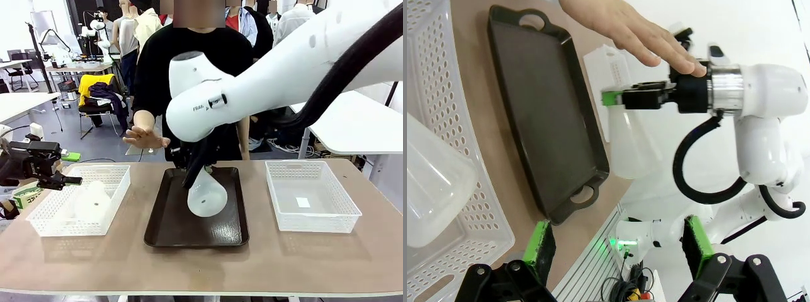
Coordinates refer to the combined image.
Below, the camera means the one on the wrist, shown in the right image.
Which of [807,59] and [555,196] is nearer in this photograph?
[555,196]

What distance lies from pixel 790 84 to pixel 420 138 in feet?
1.56

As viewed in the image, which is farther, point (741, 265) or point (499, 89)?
point (499, 89)

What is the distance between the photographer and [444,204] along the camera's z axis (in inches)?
6.05

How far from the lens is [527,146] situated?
389 mm

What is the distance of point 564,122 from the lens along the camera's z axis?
1.683 ft

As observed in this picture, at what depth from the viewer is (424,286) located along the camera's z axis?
146mm

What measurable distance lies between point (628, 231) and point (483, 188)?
0.84m

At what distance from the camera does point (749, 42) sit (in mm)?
1233

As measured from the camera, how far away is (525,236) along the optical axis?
34.3 centimetres

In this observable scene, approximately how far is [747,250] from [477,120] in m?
1.95

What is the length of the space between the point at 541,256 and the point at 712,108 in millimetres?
346

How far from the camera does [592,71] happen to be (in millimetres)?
673

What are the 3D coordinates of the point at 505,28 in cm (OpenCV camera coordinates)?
(-19.0, -22.5, 37.7)

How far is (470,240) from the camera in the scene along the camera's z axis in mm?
237

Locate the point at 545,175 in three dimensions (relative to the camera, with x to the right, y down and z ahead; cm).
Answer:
(-11.2, 4.3, 41.9)

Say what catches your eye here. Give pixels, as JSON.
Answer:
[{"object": "white mesh basket", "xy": [422, 28]}]

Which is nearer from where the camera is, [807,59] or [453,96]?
[453,96]
